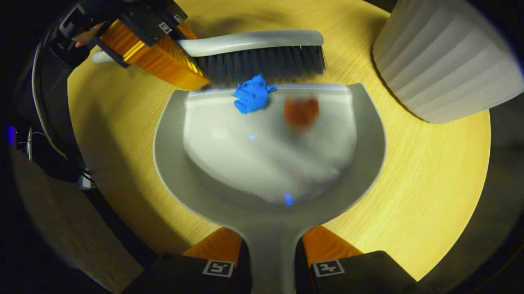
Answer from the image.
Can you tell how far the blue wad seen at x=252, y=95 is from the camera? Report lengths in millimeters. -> 174 mm
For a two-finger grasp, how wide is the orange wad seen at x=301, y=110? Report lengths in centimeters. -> 3.7 cm
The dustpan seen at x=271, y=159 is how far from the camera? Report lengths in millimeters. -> 174 mm
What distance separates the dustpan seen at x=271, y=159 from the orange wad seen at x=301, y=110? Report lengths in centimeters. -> 6.7 cm
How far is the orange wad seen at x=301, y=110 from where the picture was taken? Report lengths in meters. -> 0.184 m
